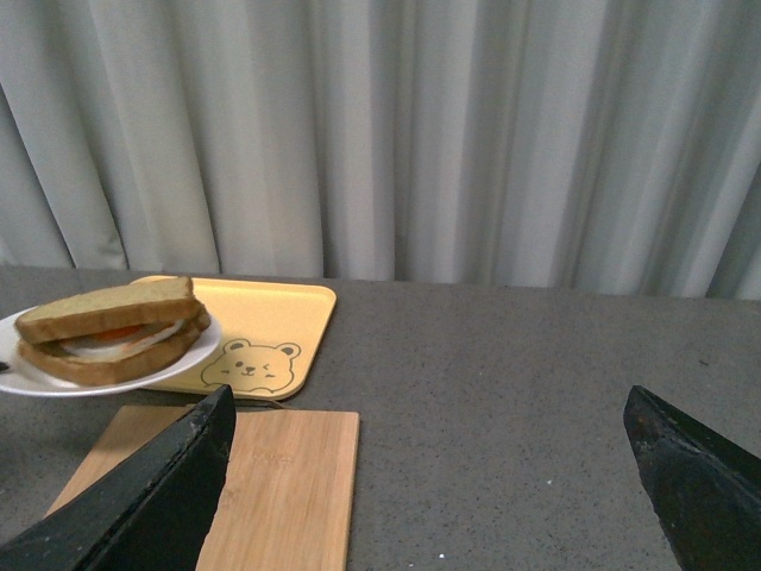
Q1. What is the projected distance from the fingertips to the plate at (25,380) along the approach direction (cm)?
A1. Around 21.5 cm

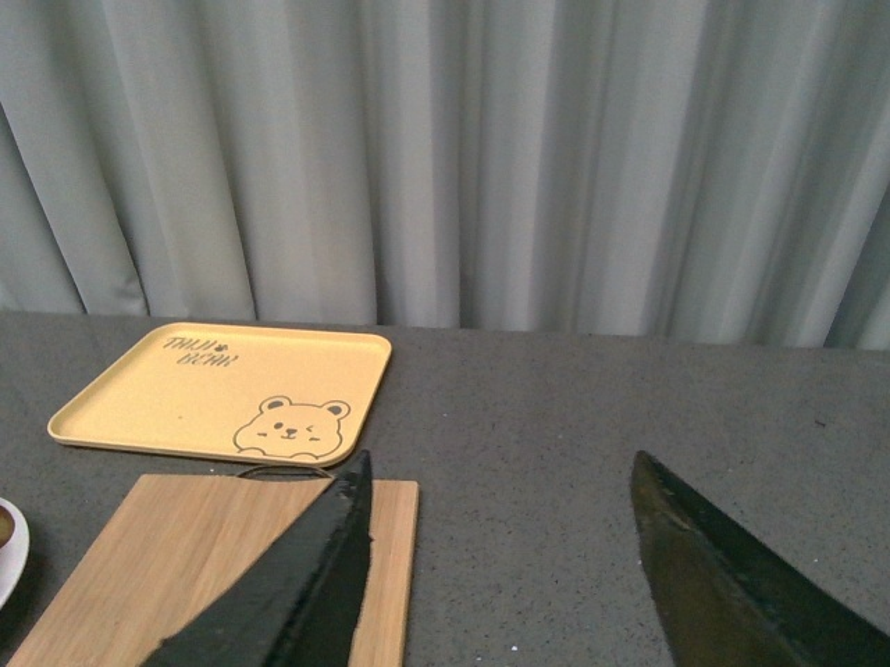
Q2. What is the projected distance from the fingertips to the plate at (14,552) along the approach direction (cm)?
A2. Around 18.5 cm

